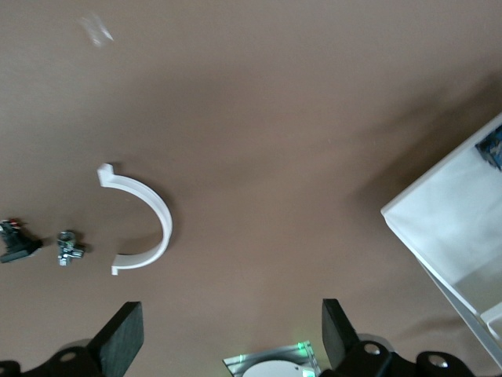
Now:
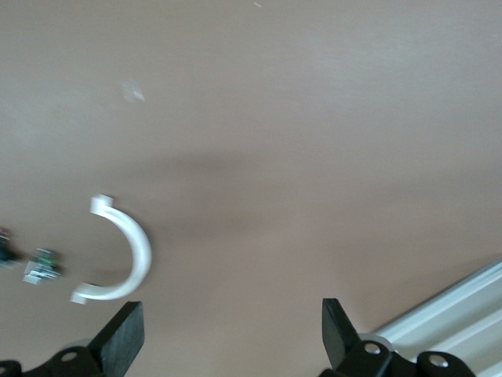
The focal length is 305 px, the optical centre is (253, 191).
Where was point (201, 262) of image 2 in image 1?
[227, 212]
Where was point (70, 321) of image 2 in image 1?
[111, 291]
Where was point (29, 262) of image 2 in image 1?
[50, 246]
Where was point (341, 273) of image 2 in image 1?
[379, 195]
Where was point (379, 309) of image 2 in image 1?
hidden
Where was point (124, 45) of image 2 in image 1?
out of view
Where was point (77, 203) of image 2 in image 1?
[77, 177]
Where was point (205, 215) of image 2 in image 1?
[220, 163]
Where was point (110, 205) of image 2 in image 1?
[114, 172]
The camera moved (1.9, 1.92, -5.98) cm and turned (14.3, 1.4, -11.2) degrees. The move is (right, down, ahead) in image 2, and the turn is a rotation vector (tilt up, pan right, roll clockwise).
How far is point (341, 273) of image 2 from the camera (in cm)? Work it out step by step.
Same point in image 1: (379, 195)
Lens distortion: small
Without the rotation = (379, 195) rotated by (-14.3, -1.4, 11.2) degrees = (365, 297)
Parallax in x = 365 − 341 = 24 px
Pixels from centre = 365 − 253 = 112 px
Depth = (focal length × move right − pixels from centre × move ahead) ÷ parallax = (305 × 1.9 − 112 × (-5.98)) ÷ 24 = (579.5 − (-669.76)) ÷ 24 = 1249.26 ÷ 24 = 52.1 cm
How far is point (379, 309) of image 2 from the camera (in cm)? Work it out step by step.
Same point in image 1: hidden, so can't triangulate
Estimated depth ≈ 53.3 cm
